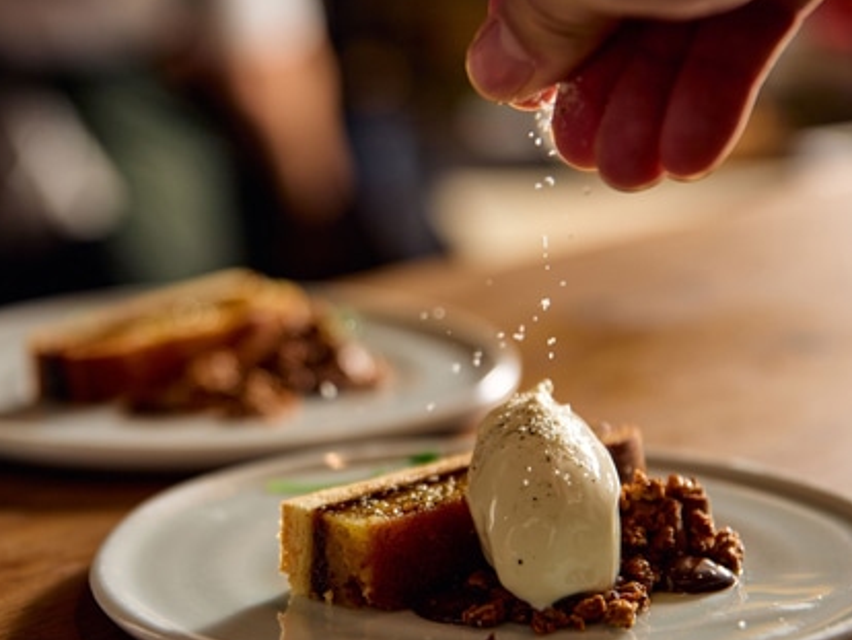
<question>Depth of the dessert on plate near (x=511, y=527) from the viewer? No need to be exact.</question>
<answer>The distance from the camera to the dessert on plate near (x=511, y=527) comes out to 71 cm.</answer>
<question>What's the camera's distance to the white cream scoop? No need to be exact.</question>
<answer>The distance from the camera to the white cream scoop comes out to 71 cm.</answer>
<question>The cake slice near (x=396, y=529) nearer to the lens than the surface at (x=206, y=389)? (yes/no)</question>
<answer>Yes</answer>
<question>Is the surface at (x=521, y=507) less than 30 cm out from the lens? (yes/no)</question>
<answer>No</answer>
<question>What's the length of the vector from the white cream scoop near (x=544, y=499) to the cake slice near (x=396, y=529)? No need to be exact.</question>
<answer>The 3D distance between the white cream scoop near (x=544, y=499) and the cake slice near (x=396, y=529) comes to 4 cm.</answer>
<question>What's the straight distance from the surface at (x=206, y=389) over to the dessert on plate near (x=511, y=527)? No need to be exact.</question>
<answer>Straight-line distance, the surface at (x=206, y=389) to the dessert on plate near (x=511, y=527): 29 cm.</answer>
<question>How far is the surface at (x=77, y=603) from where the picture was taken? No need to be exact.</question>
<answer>The camera depth at the surface at (x=77, y=603) is 75 cm.</answer>
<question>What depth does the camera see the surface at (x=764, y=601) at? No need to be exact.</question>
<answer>From the lens, the surface at (x=764, y=601) is about 70 cm away.</answer>
